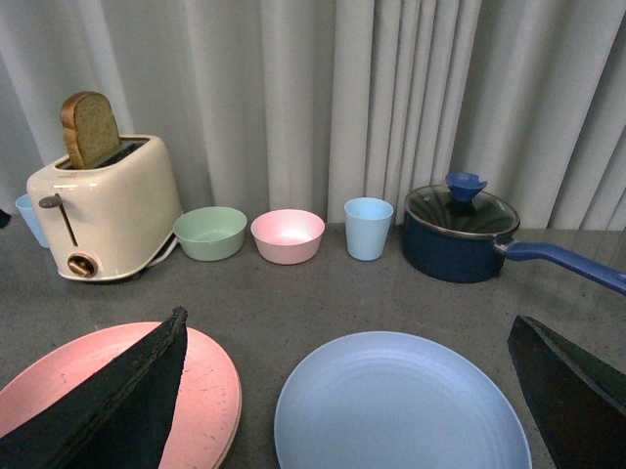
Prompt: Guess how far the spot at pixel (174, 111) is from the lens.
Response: Approximately 67.0 centimeters.

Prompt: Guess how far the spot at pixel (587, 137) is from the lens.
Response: Approximately 63.4 centimeters.

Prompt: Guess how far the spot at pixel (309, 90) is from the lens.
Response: Approximately 61.5 centimeters.

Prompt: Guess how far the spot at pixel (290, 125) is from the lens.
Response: Approximately 63.1 centimeters.

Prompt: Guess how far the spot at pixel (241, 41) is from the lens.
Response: Approximately 59.9 centimeters.

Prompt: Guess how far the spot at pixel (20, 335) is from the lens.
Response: Approximately 47.6 centimeters.

